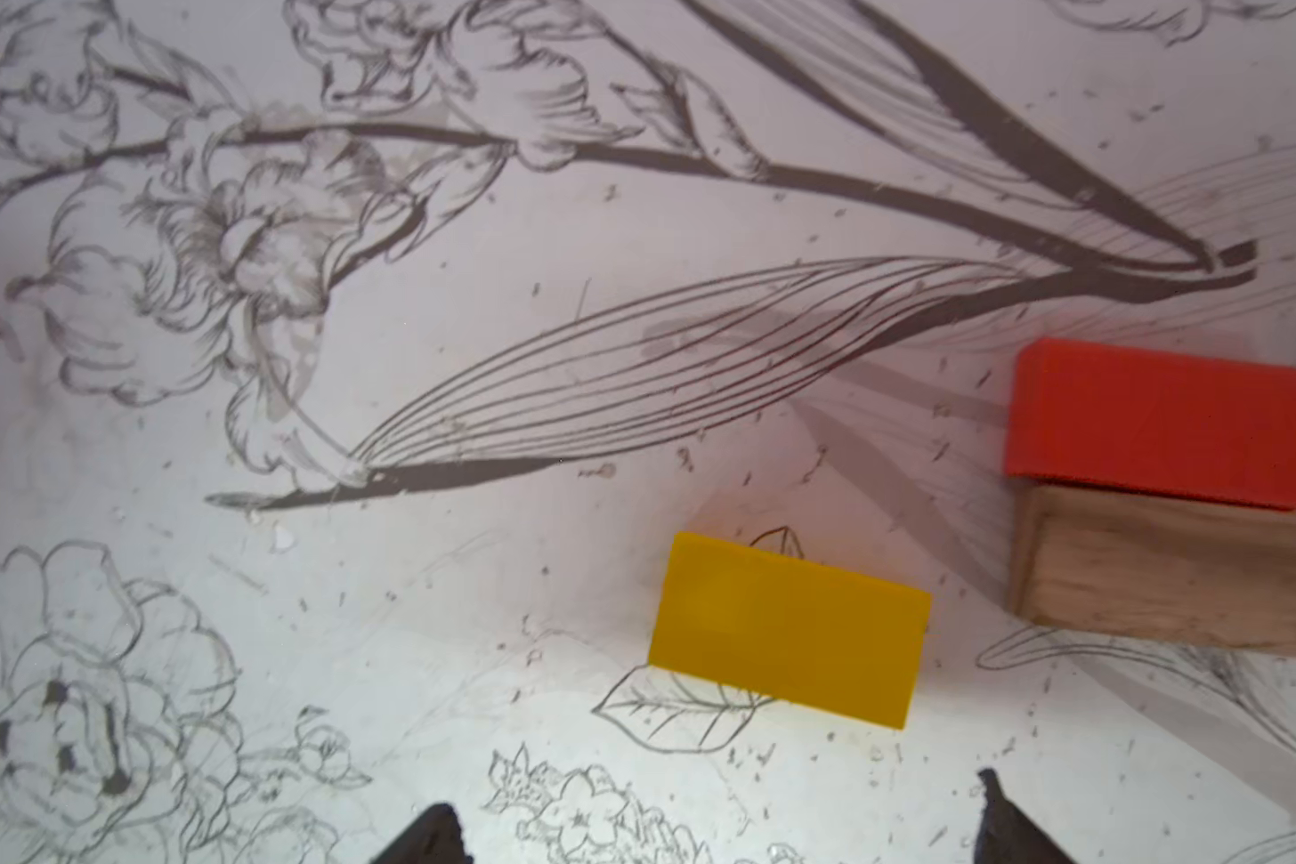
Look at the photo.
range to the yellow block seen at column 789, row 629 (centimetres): 13.7
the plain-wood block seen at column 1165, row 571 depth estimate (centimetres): 13.3
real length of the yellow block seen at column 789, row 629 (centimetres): 6.0
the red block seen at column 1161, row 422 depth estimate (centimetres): 13.4
